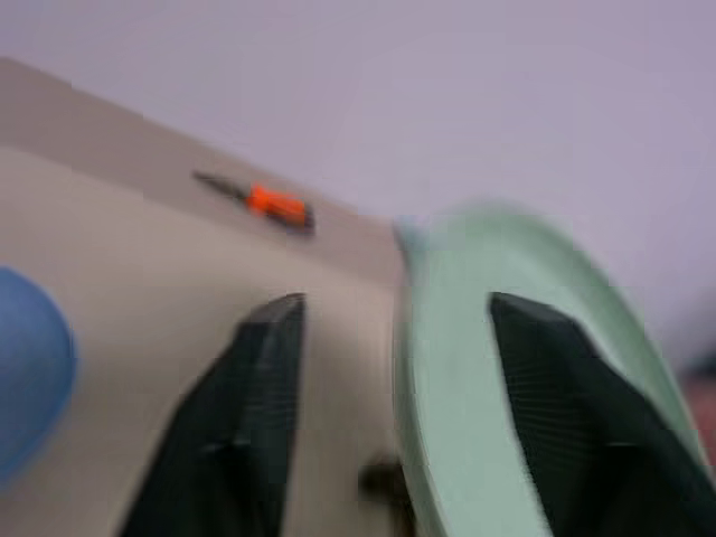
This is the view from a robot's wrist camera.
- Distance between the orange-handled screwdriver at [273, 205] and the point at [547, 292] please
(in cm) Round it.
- roughly 38 cm
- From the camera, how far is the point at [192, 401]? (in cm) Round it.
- roughly 7 cm
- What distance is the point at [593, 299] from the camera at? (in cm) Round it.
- roughly 25 cm
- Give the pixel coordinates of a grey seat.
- no grey seat in this image
